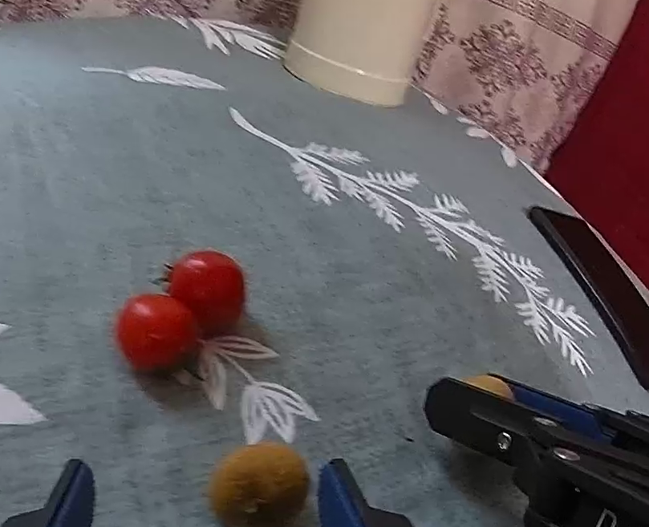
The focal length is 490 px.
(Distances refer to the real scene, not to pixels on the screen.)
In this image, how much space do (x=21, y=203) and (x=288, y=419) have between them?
0.16 m

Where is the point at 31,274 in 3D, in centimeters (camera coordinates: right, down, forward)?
(-11.4, 0.1, 17.1)

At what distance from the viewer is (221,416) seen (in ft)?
0.50

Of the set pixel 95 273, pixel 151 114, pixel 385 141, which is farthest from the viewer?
pixel 385 141

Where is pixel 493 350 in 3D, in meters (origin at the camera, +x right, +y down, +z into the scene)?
(0.082, 0.037, 0.224)

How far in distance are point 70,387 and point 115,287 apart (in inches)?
1.97

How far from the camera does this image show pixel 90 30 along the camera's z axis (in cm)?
42.0

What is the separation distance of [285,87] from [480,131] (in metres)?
0.20

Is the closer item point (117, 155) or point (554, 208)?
point (117, 155)

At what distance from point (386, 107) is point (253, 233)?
0.28m

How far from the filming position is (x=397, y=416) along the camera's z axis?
6.89 inches

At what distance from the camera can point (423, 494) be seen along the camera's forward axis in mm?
153

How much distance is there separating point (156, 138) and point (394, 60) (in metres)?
0.26

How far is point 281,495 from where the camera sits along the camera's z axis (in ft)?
0.39

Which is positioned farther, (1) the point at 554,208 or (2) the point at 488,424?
(1) the point at 554,208

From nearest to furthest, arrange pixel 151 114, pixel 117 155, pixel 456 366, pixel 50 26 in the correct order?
pixel 456 366
pixel 117 155
pixel 151 114
pixel 50 26

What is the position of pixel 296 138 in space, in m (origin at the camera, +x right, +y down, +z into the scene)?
(-0.016, -0.084, 0.325)

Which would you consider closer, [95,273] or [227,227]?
[95,273]

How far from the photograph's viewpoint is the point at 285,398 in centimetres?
16.6

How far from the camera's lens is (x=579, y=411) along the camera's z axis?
0.15 metres

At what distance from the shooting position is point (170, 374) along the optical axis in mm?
157

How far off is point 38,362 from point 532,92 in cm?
97.5

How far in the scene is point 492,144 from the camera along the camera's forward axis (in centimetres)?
45.5
